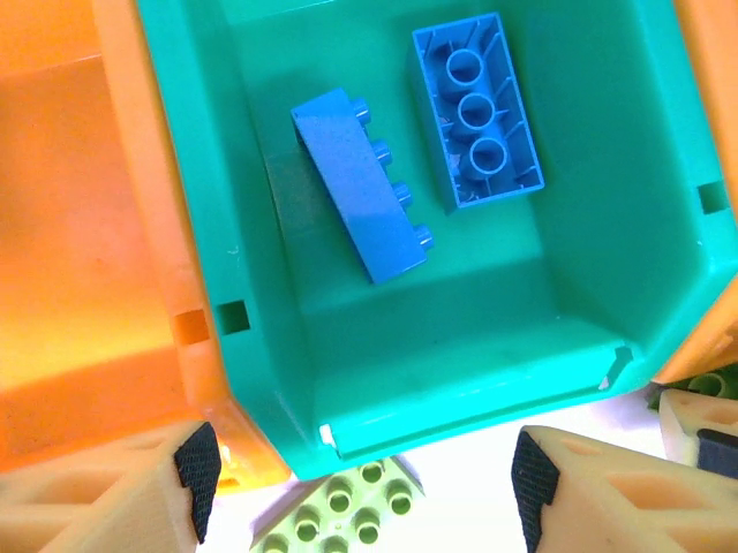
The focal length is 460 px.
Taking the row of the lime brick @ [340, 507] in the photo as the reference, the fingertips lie above it.
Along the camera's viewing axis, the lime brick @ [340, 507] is 169 millimetres out.
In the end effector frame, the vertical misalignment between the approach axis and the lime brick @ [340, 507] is 78 millimetres down.
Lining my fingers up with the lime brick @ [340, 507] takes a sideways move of 9 millimetres to the left.
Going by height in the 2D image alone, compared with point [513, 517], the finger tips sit higher.
